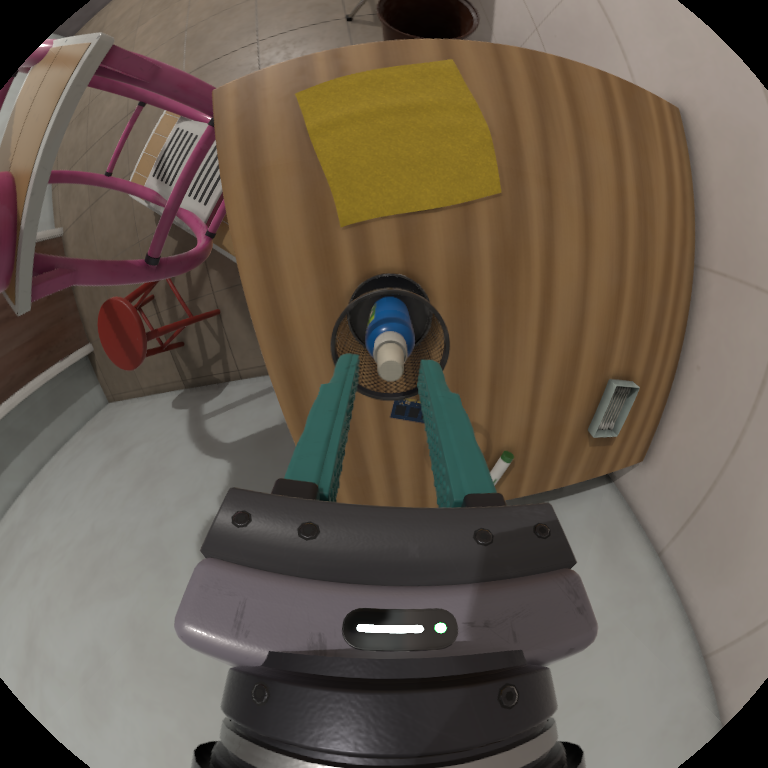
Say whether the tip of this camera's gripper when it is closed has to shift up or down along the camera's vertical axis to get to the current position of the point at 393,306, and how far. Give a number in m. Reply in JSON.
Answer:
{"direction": "up", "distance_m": 0.055}

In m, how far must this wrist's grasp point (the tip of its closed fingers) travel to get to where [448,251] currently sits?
0.155

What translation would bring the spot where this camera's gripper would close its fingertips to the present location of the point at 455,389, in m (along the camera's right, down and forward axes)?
(0.078, 0.014, 0.154)

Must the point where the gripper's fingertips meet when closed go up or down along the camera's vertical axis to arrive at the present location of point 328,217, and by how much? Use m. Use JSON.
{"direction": "up", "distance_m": 0.147}

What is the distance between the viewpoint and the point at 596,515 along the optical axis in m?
0.439

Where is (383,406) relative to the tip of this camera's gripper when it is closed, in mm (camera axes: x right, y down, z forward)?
(-3, 34, 166)

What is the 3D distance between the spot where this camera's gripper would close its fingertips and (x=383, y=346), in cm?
2.1

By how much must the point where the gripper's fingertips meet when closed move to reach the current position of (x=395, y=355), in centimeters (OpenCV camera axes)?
(0.4, -0.8, 0.0)

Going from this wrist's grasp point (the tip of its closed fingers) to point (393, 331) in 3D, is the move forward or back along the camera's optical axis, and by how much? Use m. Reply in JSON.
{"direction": "forward", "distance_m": 0.028}

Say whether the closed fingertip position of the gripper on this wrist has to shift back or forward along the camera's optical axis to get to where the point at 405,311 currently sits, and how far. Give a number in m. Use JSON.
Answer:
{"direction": "forward", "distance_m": 0.071}

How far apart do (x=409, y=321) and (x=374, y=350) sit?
50mm

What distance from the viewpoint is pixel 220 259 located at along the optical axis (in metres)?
1.053

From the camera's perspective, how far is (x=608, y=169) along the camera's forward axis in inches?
7.43

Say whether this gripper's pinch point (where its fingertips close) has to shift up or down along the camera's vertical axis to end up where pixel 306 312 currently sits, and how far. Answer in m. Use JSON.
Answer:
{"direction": "up", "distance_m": 0.064}

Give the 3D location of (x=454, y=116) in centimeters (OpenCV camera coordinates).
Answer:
(6.5, -24.8, 18.3)

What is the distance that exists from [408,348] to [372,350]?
2.5cm

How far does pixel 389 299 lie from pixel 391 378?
0.114 m

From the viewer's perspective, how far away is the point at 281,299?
0.275 metres

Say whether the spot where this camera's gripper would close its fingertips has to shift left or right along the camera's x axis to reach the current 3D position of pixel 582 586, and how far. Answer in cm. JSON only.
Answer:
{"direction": "right", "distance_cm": 3.8}

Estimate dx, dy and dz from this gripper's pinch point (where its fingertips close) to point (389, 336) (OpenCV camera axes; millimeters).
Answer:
(1, -23, 18)
